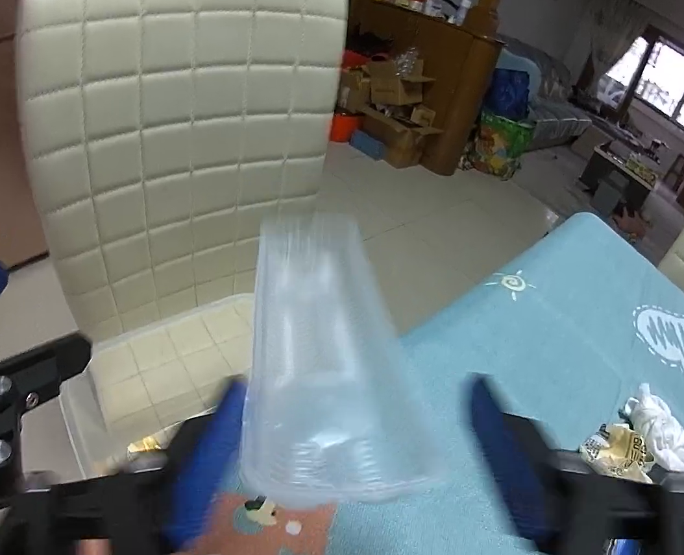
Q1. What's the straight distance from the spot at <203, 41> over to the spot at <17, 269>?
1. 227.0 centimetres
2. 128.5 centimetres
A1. 2.

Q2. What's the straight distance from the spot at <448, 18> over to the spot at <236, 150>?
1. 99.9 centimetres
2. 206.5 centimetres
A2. 2.

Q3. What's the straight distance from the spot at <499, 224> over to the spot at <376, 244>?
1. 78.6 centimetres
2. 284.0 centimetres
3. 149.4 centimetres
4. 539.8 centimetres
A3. 1.

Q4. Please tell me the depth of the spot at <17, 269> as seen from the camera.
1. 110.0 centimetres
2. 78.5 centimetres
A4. 1.

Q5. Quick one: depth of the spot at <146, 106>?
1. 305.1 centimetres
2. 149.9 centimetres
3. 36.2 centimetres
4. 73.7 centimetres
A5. 3.

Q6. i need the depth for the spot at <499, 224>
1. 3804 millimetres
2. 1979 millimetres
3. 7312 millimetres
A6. 2.

